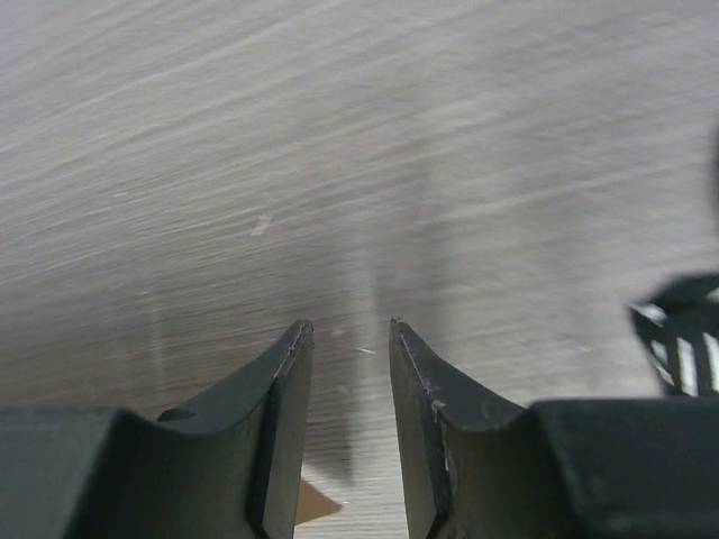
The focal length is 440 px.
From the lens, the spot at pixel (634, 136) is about 18.9 cm away.
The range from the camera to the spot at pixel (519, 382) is 20.1 cm.
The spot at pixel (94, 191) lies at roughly 27.9 cm from the camera.
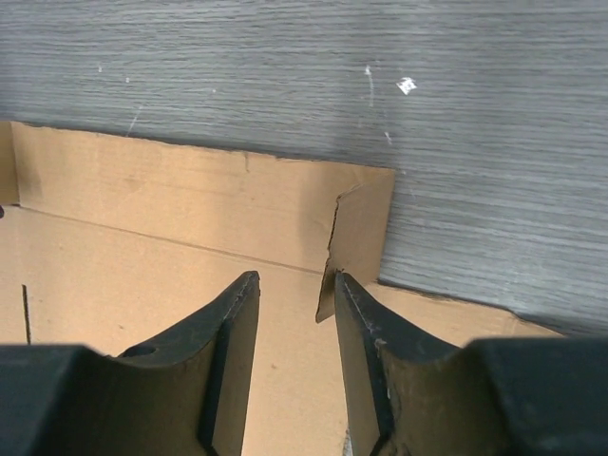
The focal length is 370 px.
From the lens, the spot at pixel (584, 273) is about 16.4 cm away.
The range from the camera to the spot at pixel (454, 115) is 16.8 cm.
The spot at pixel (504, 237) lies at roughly 17.1 cm from the camera.
